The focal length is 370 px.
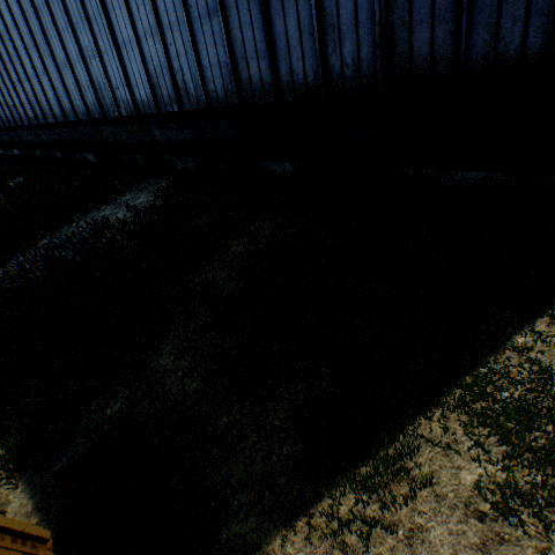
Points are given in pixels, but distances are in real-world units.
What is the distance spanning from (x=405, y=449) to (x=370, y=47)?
710 cm

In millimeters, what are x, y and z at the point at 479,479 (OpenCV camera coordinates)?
(2134, 2106, 4112)

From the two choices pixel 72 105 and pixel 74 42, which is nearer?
pixel 74 42

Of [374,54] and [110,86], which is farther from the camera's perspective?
[110,86]

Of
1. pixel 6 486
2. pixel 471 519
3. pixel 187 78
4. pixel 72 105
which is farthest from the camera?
pixel 72 105

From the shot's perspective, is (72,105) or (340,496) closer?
(340,496)

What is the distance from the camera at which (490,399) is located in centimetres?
463

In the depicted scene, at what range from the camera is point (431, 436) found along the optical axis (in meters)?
4.61

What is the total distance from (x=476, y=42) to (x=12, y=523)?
8.81 m

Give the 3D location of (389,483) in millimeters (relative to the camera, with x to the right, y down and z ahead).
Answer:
(1252, 2287, 4362)

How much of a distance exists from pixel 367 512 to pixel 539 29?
7.13 m

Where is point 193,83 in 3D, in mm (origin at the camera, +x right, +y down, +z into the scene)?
(-2575, -5989, 10897)

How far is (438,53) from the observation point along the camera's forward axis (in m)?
6.39

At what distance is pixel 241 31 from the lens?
349 inches

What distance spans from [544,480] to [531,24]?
6225mm

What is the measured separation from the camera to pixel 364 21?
22.6 feet

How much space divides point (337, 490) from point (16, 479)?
503 centimetres

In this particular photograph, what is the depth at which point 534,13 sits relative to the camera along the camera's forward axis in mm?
5329

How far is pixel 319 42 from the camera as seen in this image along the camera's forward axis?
7.63 metres

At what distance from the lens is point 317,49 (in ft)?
25.2

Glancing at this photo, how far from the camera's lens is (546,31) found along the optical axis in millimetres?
5360

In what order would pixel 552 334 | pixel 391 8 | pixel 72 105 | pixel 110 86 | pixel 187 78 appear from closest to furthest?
pixel 552 334, pixel 391 8, pixel 187 78, pixel 110 86, pixel 72 105

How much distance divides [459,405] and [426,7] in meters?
6.48
